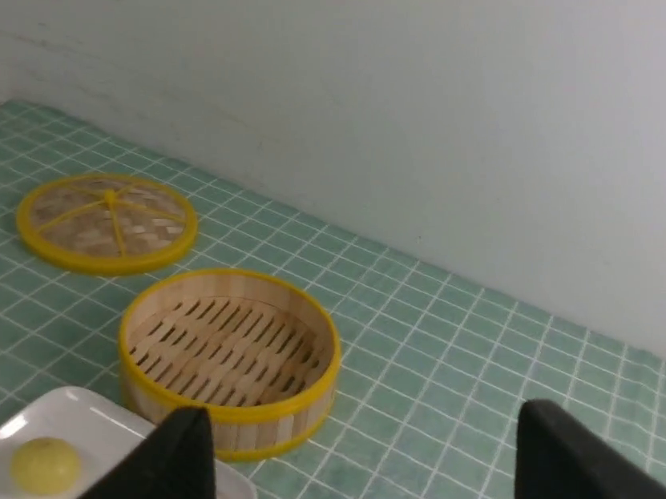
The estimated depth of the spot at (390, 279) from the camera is 99 centimetres.
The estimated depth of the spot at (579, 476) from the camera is 9 centimetres.
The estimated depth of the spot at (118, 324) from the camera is 82 centimetres.
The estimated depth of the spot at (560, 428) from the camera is 10 centimetres.
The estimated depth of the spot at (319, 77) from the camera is 96 centimetres.
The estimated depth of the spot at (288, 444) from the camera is 70 centimetres.
